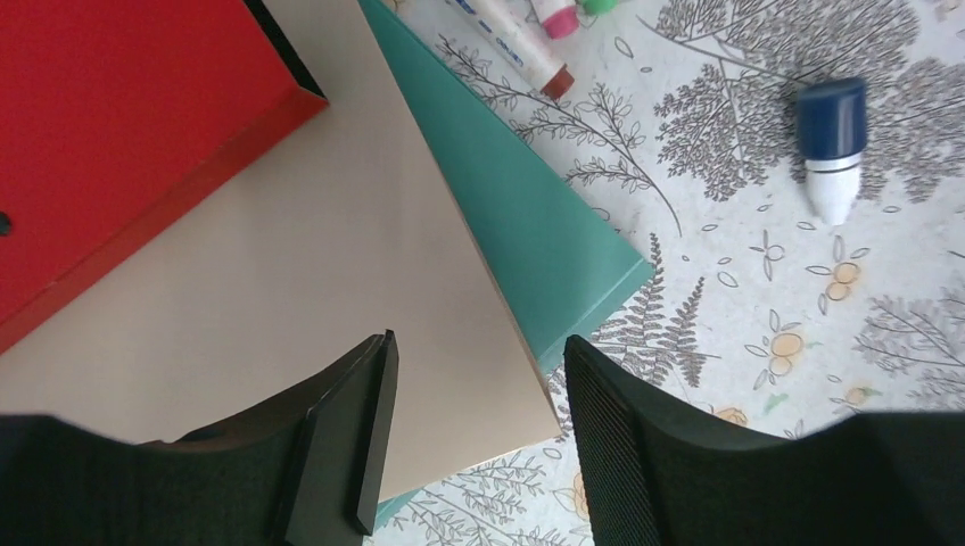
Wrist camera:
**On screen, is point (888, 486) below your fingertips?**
Yes.

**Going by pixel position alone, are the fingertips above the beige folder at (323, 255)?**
No.

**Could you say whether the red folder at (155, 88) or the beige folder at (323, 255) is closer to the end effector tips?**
It would be the beige folder.

